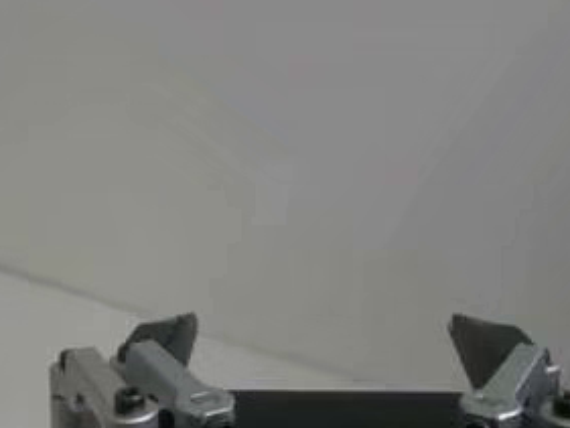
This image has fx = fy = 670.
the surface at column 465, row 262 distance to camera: 54.0 centimeters
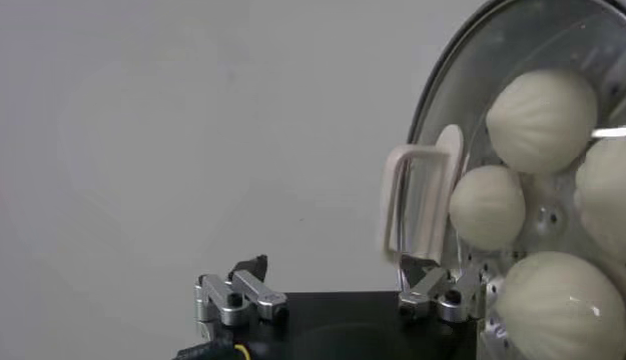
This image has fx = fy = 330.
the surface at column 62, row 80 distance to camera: 52.9 centimeters
